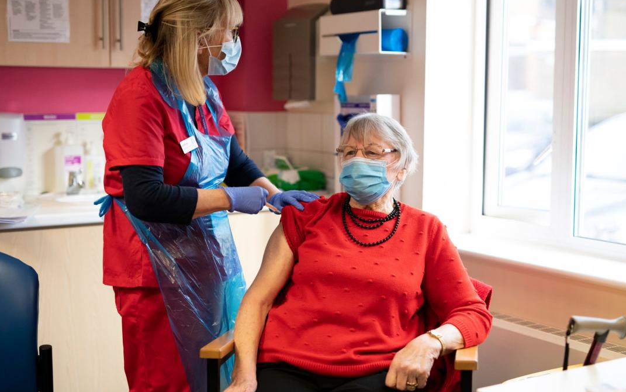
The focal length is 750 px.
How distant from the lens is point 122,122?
77.0 inches

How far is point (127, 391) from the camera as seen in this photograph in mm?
2974

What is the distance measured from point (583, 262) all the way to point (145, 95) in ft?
5.11

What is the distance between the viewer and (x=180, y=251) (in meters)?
2.12

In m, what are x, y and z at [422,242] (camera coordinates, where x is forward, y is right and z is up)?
(2.09, 0.31, -0.13)

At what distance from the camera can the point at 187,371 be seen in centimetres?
214

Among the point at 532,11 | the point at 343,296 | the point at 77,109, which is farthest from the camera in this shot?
the point at 77,109

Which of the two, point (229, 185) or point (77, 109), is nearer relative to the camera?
point (229, 185)

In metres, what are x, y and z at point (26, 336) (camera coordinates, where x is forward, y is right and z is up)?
(1.84, -0.70, -0.34)

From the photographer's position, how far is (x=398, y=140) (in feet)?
7.04

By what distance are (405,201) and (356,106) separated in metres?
0.45

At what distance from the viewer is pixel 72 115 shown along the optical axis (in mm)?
3441

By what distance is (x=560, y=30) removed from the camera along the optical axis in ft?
8.90

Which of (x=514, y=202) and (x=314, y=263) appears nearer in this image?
(x=314, y=263)

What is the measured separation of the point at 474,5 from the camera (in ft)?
10.0

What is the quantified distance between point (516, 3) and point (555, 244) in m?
0.96

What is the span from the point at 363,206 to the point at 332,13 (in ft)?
4.26

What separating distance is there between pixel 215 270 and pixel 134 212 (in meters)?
0.37

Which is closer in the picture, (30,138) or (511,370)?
(511,370)

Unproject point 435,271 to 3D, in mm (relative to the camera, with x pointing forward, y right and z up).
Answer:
(2075, 340, -208)

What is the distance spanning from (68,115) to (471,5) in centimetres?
185

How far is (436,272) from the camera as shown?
2071 millimetres

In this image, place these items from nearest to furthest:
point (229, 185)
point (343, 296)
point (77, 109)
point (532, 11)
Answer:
1. point (343, 296)
2. point (229, 185)
3. point (532, 11)
4. point (77, 109)
